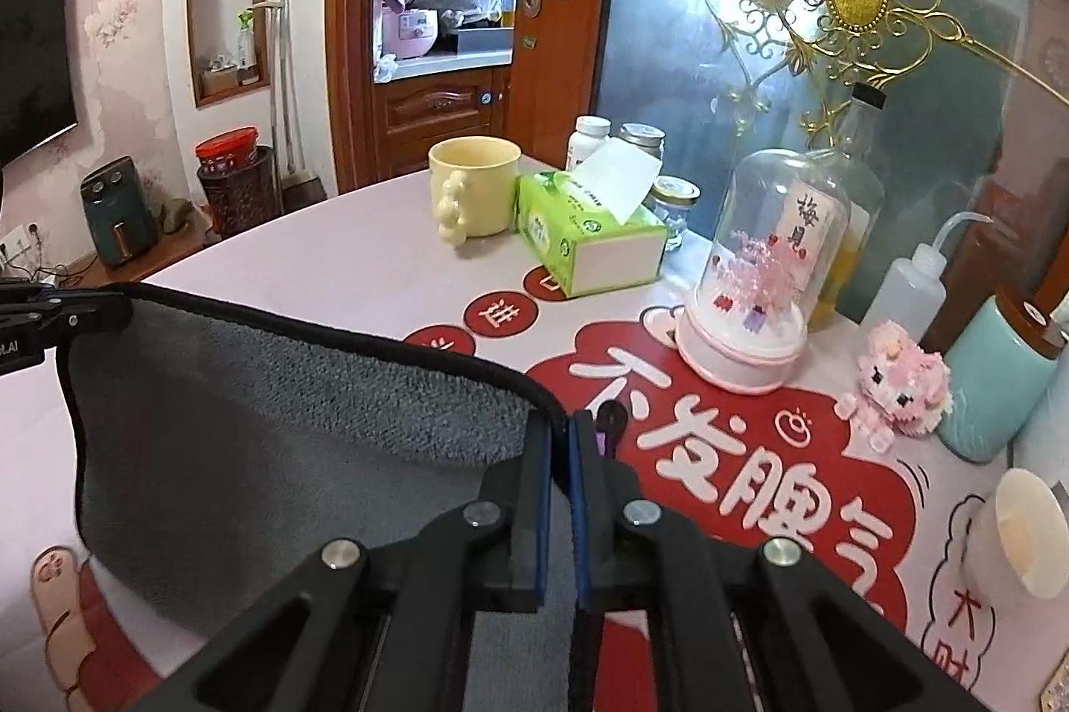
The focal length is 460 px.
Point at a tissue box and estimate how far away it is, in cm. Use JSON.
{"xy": [590, 253], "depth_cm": 37.8}
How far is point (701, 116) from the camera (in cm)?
50.1
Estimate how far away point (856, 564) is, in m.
0.212
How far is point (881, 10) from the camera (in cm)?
28.9
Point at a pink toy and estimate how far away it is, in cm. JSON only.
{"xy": [904, 394], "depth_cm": 26.4}
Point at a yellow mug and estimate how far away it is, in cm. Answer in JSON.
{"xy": [474, 172], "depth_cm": 40.9}
